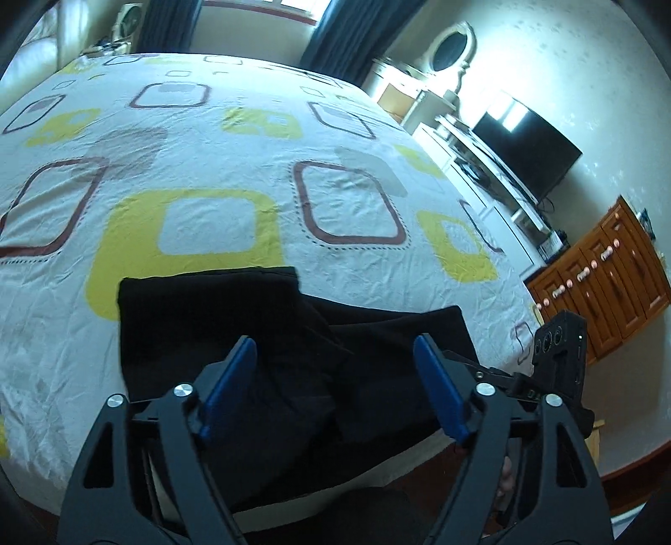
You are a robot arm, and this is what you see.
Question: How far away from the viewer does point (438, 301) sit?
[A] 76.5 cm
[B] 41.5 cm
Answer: B

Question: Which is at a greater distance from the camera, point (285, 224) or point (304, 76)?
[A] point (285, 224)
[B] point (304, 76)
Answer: B

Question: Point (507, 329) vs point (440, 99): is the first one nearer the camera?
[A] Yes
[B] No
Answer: A

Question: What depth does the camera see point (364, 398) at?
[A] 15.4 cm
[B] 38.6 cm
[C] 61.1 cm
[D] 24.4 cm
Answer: D

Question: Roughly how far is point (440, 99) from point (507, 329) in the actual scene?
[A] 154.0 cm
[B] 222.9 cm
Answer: B

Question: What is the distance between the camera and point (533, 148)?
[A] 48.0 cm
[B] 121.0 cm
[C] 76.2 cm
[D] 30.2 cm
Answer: B

